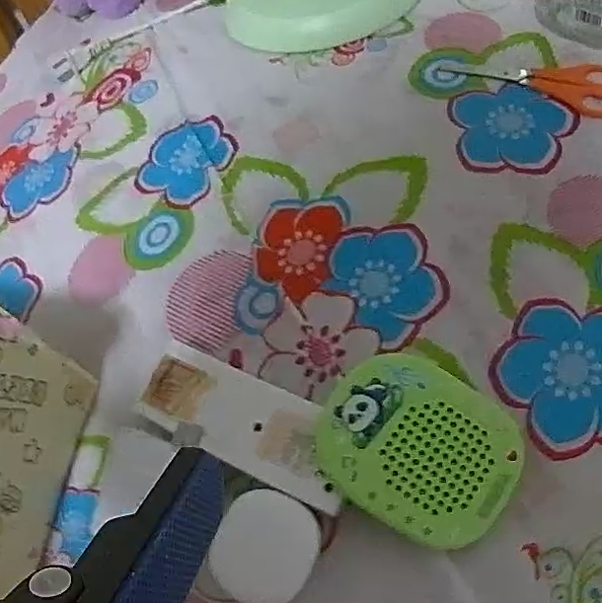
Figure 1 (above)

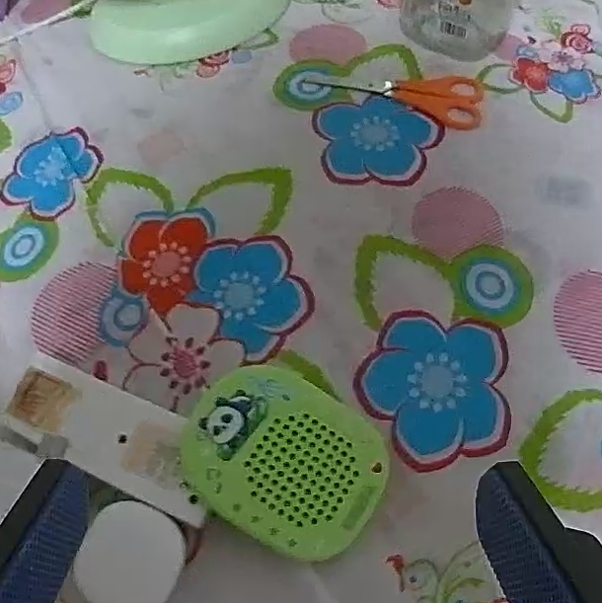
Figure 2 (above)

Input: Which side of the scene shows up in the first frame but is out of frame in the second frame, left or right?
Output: Left.
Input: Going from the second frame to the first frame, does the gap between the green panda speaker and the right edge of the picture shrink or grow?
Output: Shrink.
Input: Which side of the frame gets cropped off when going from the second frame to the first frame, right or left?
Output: Right.
